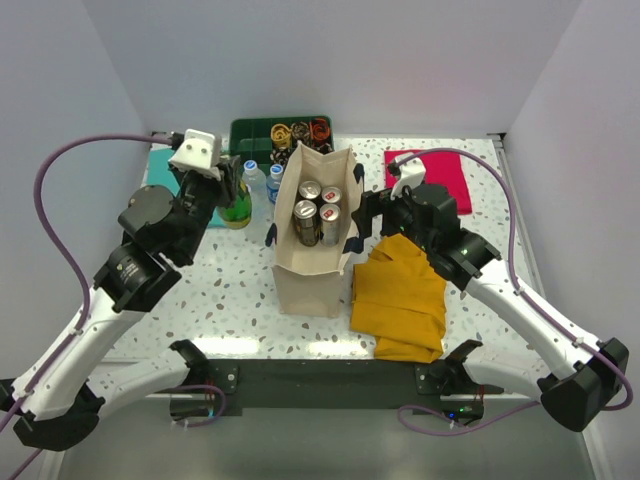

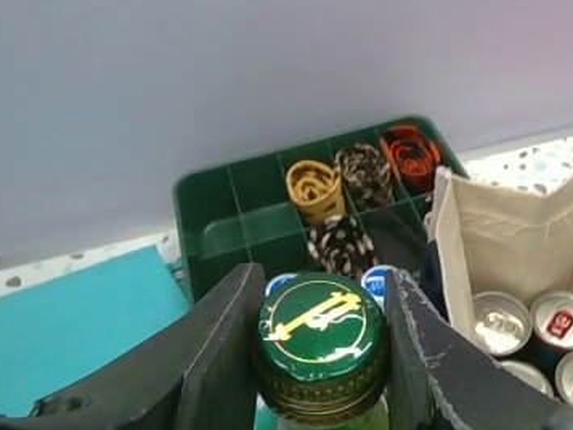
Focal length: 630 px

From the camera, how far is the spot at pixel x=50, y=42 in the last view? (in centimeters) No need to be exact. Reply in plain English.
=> Roughly 62 cm from the viewpoint.
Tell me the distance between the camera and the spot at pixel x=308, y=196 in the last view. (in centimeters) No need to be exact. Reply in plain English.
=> The depth is 71 cm.
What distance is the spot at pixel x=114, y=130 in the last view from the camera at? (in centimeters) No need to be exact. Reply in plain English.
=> 70 cm, roughly.
